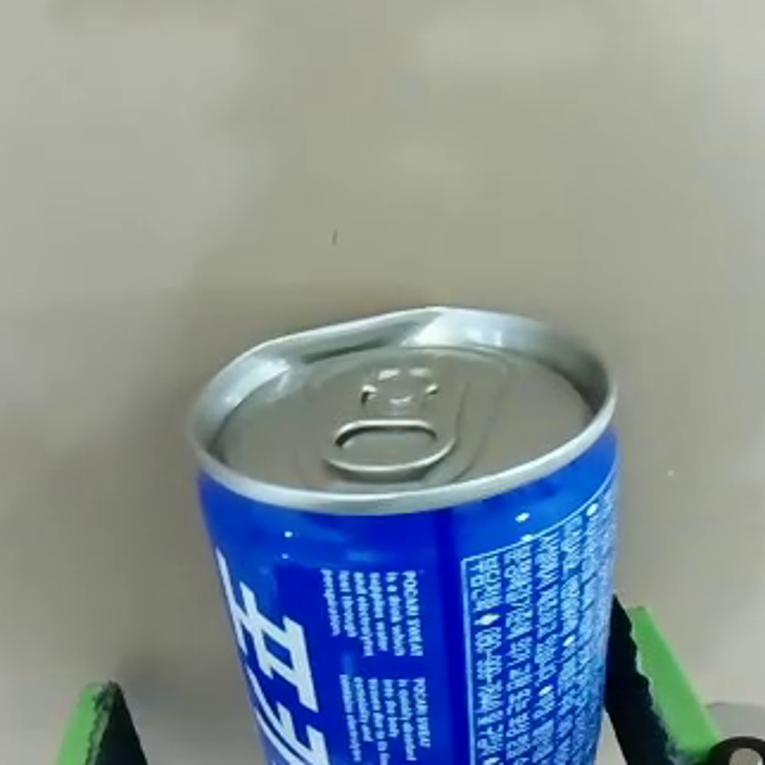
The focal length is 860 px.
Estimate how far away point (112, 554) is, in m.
0.139
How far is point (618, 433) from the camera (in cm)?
13.5
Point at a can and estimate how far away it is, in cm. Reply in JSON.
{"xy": [419, 626], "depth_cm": 8.9}
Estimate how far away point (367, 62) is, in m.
0.108
